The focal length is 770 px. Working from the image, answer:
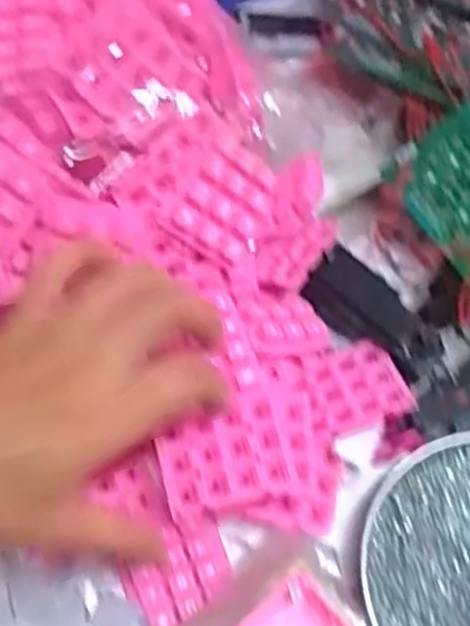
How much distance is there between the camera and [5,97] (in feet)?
1.233

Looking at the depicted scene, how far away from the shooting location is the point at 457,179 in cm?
42.3

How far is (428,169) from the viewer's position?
429mm

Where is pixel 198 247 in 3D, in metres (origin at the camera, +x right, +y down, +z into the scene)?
(-0.018, -0.033, 0.391)

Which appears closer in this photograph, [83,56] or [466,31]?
[83,56]

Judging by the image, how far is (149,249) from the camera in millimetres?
386

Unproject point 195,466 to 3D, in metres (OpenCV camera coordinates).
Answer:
(-0.017, 0.071, 0.356)

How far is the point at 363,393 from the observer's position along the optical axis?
39.0 centimetres

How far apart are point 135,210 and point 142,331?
81 millimetres

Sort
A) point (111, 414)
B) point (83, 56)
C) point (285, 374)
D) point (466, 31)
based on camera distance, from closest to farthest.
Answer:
point (111, 414) < point (83, 56) < point (285, 374) < point (466, 31)

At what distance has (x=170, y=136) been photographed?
0.382 metres

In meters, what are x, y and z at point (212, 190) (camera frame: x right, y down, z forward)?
(-0.010, -0.061, 0.384)

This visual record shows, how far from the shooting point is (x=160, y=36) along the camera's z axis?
0.379 metres

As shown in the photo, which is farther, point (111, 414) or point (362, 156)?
point (362, 156)

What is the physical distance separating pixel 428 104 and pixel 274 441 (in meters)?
0.224

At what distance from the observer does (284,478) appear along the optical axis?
353 mm

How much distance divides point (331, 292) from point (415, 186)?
76mm

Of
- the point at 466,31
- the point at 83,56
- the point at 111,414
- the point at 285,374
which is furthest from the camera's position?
the point at 466,31

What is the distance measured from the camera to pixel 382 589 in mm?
364

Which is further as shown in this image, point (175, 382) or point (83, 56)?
point (83, 56)

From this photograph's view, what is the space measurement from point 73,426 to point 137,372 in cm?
3.3

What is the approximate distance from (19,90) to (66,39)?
0.108ft

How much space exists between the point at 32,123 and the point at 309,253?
6.04 inches
